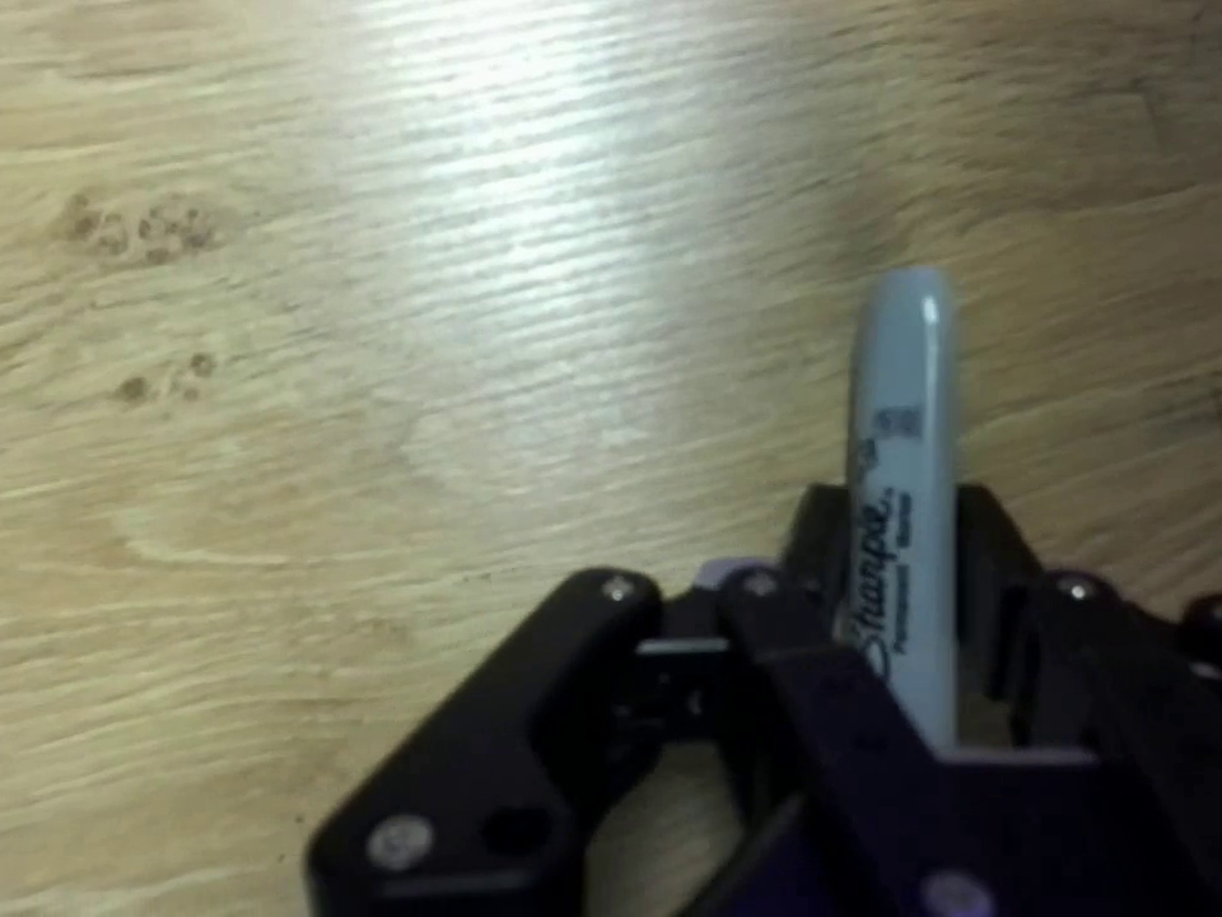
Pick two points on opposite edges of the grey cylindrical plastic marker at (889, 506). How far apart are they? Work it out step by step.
Actual span: about 1.7 cm
Opposite edges: (851, 506), (955, 506)
Apparent span = 955 - 851 = 104 px
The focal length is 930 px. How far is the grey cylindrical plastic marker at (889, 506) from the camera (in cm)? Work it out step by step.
Depth = focal length * actual span / apparent span = 930 * 1.7 / 104 = 15.2 cm
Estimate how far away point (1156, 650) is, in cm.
10.8
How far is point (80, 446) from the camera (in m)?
0.159
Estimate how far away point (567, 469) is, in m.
0.167
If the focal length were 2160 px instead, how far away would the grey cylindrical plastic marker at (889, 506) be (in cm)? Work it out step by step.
Depth = focal length * actual span / apparent span = 2160 * 1.7 / 104 = 35.3 cm
